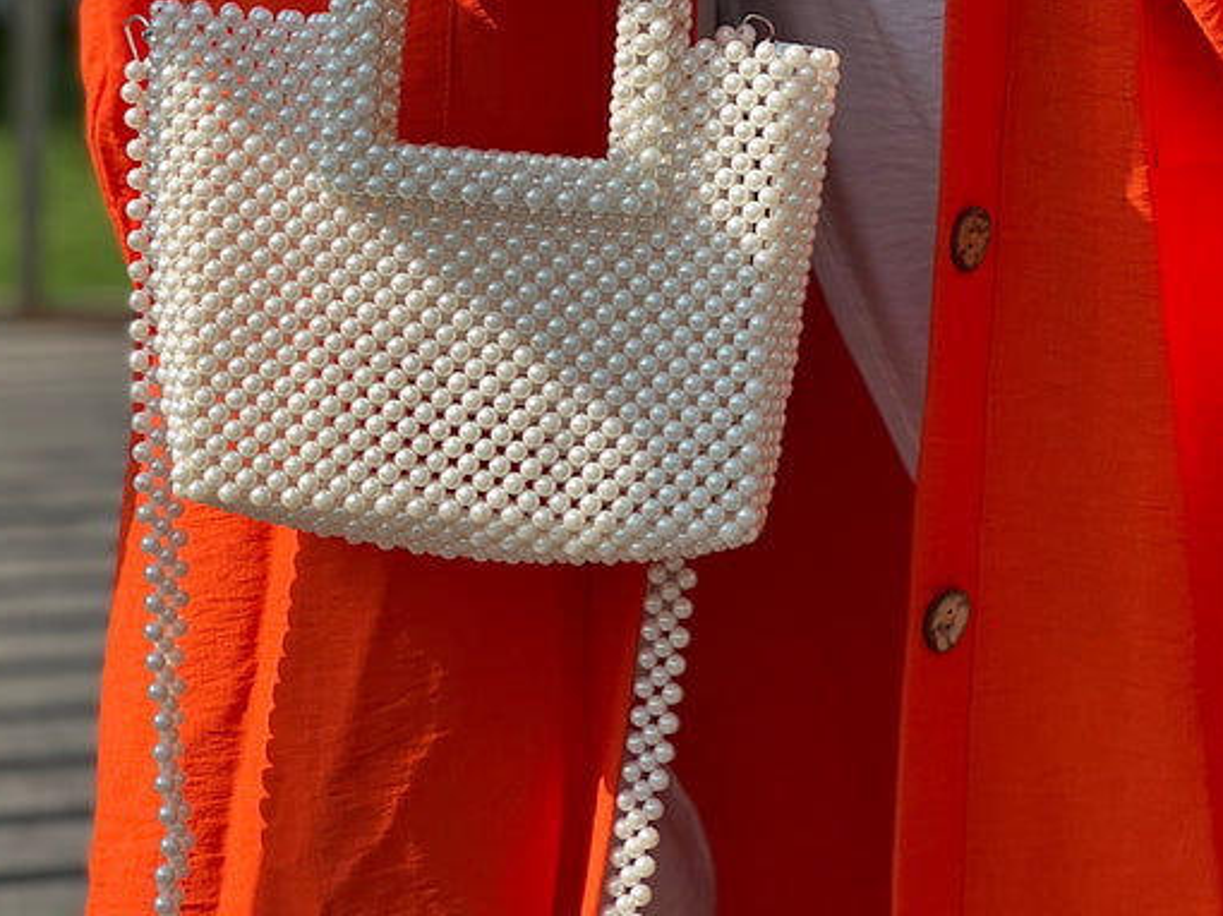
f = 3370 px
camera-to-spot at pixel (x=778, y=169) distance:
120 cm
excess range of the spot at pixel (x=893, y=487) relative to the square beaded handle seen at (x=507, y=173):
26 cm
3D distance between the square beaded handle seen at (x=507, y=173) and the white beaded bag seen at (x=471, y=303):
5 cm
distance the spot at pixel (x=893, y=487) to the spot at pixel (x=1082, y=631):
15 cm
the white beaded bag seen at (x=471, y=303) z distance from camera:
121 cm
